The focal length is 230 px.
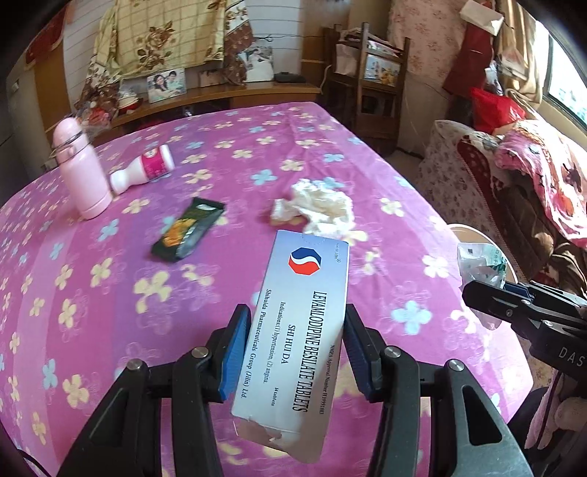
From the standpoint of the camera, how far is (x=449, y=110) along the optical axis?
1.060m

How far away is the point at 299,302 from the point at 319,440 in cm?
6.8

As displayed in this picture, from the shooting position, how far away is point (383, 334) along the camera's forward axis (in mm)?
176

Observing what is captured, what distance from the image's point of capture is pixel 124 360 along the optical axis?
0.141 meters

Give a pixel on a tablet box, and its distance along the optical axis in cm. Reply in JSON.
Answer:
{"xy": [304, 323], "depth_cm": 10.4}

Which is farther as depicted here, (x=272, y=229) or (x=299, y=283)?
(x=272, y=229)

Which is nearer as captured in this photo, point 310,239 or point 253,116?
point 310,239

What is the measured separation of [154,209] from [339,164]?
0.297m

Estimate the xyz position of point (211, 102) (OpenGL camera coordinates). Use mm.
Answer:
(-508, 939, -1116)

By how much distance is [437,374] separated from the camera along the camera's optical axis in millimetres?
66

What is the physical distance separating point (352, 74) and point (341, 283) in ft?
4.771

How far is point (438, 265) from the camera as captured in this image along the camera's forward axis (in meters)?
0.228

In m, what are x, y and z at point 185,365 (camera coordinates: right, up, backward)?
(-0.040, -0.042, -0.069)

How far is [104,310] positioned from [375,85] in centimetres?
156.3

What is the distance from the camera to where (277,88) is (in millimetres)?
1073

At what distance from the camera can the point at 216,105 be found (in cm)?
112.9

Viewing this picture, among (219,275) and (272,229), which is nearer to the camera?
(219,275)

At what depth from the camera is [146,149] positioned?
1.311 feet
